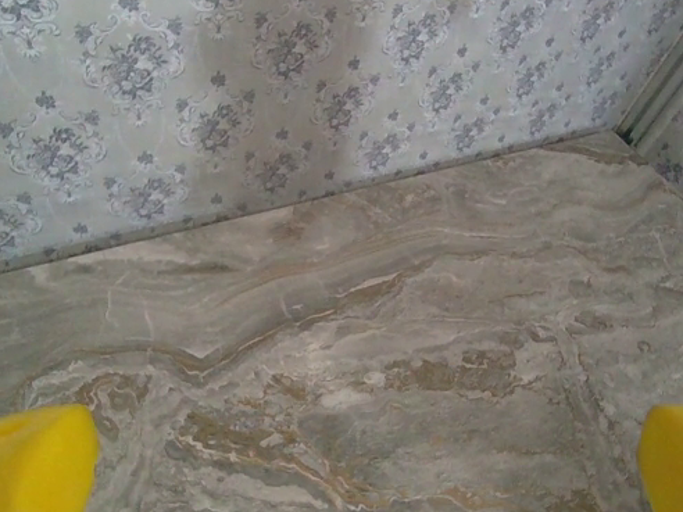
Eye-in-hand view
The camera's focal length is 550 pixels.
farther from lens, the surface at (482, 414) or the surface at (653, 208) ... the surface at (653, 208)
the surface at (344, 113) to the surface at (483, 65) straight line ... 15 cm
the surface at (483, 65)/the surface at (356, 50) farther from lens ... the surface at (483, 65)
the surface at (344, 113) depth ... 49 cm
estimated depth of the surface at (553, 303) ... 52 cm
